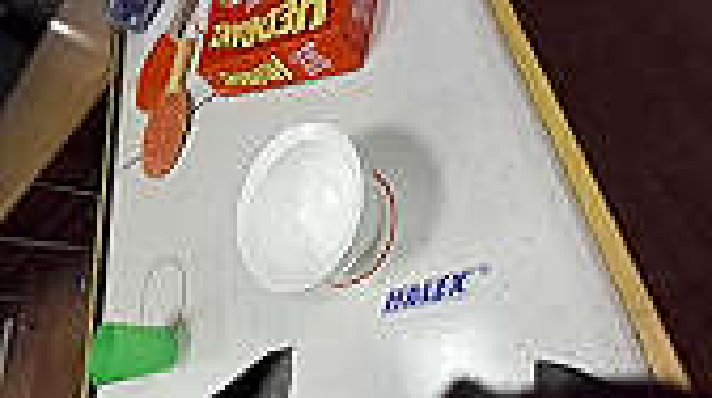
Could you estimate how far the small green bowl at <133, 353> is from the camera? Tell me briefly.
Roughly 459 millimetres from the viewpoint.
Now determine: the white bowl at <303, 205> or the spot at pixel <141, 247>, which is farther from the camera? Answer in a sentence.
It would be the spot at pixel <141, 247>.
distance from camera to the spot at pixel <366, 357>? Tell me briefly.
329 millimetres.
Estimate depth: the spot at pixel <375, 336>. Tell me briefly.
329 millimetres, roughly.
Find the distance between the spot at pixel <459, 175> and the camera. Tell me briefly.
About 309 millimetres.
